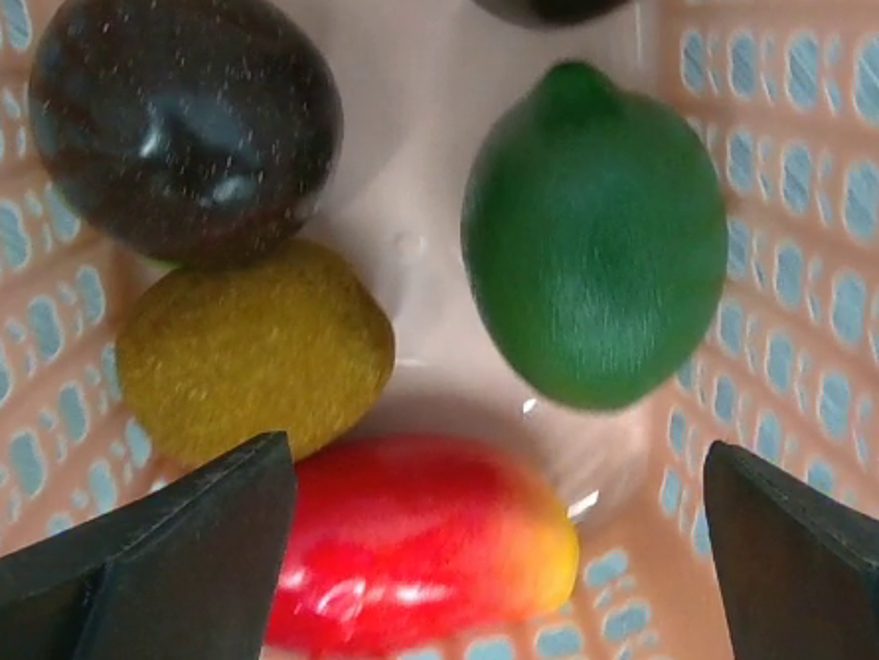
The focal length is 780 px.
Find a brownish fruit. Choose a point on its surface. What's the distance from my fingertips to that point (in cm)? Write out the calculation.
Where the fingertips would meet: at (496, 455), depth ≈ 14.9 cm
Brownish fruit: at (251, 348), depth ≈ 18.8 cm
Ahead = object depth - fingertip depth = 18.8 - 14.9 = 3.9 cm
Right of the fingertips ≈ -6.0 cm
Down from the fingertips ≈ -2.1 cm
Total distance = √(ahead² + right² + down²) = √(3.9² + (-6.0)² + (-2.1)²) = 7.5 cm
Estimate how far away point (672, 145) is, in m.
0.173
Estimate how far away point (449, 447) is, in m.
0.224
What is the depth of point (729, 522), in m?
0.134
